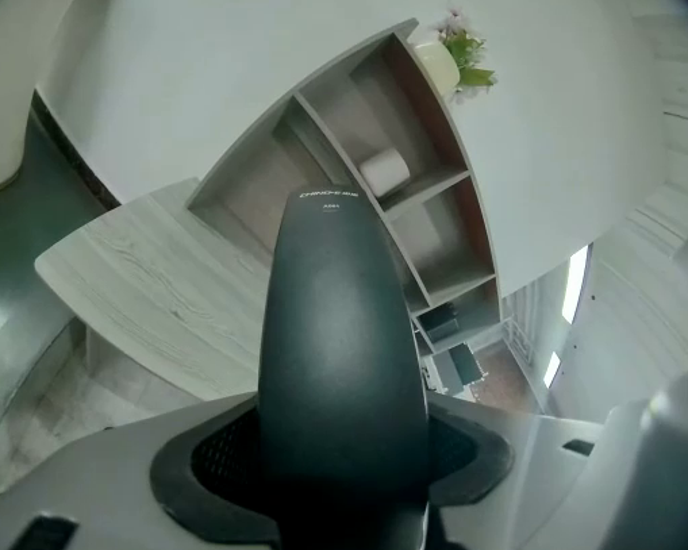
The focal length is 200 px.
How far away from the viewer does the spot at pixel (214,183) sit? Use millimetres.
405 mm
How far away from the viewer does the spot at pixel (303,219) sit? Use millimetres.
116 mm
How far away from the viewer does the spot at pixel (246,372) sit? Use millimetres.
330 mm
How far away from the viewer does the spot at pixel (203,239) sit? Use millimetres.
395 mm
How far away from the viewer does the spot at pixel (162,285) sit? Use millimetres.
267 mm
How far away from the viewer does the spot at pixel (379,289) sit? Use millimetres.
93 mm
